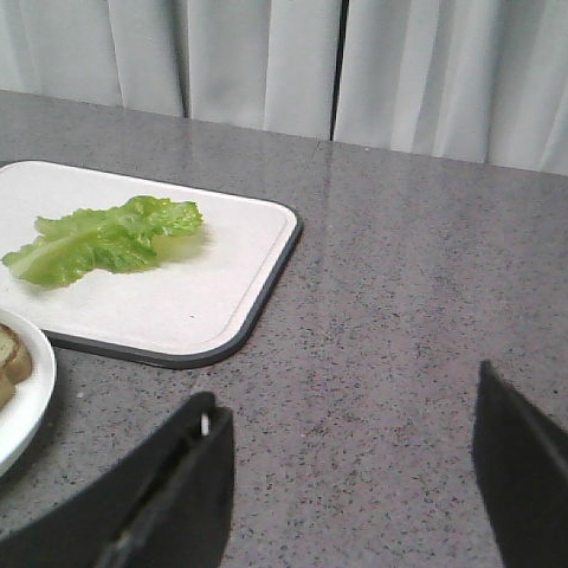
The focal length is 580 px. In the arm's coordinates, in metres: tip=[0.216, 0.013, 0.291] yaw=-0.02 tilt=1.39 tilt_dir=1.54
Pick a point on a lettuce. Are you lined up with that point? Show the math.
Lettuce: at (107, 237)
Where the gripper would land if it went straight down: below the picture
Gap right in the picture ≈ -0.185 m
Gap up in the picture ≈ 0.333 m
Picture right, in the arm's axes = (cos(yaw), sin(yaw)) = (cos(-0.02), sin(-0.02)) = (1.000, -0.020)
Picture up, in the arm's axes = (-sin(yaw), cos(yaw)) = (0.020, 1.000)
Move = gap right × picture right + gap up × picture up = -0.185 × (1.000, -0.020) + 0.333 × (0.020, 1.000) = (-0.178, 0.337) m
Target = tip + move = (0.216, 0.013) + (-0.178, 0.337) = (0.038, 0.350) m
Distance to move = √((-0.178)² + 0.337²) = 0.381 m
Lined up (within 0.02 m)? 0.381 ≥ 0.02, so no
